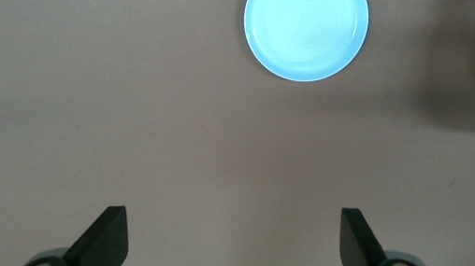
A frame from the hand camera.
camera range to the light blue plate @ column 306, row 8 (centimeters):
55.1
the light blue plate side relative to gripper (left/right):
right
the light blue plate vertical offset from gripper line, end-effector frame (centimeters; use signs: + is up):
15.4
